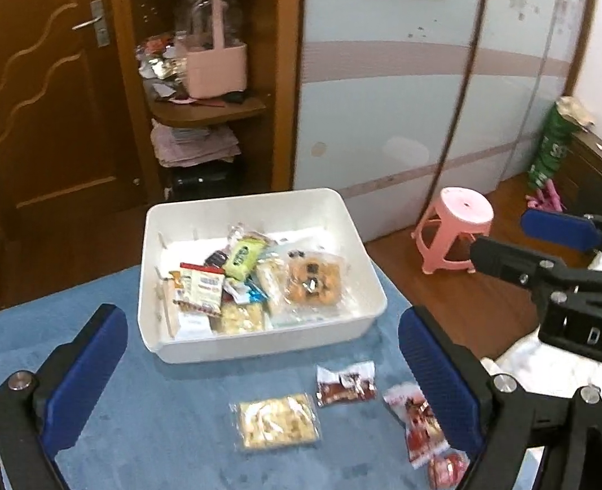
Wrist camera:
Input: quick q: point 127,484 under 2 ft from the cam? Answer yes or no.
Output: yes
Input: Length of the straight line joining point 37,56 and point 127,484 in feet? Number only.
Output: 4.6
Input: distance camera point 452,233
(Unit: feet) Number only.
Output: 4.4
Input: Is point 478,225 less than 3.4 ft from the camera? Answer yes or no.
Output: no
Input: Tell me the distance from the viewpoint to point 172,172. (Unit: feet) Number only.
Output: 3.8
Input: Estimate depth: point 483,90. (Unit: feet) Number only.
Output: 4.1
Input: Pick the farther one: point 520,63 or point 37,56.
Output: point 520,63
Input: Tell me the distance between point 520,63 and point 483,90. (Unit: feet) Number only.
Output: 1.1
